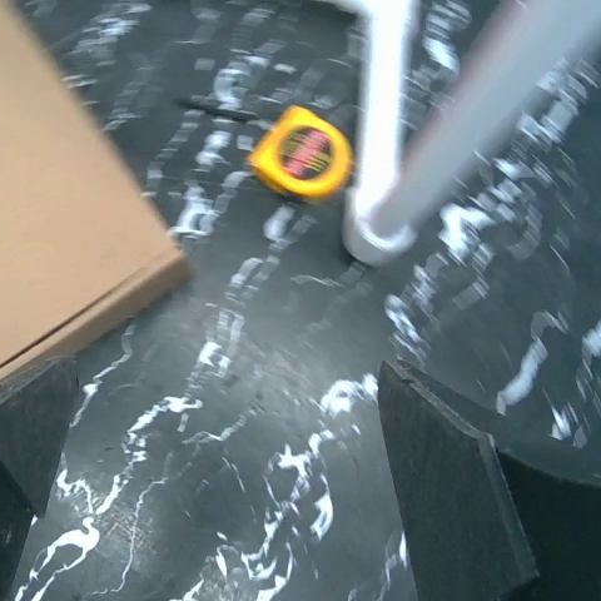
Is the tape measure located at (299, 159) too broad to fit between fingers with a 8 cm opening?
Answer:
No.
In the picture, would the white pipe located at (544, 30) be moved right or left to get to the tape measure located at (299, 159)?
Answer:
left
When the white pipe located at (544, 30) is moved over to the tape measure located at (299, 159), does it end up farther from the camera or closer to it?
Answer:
farther
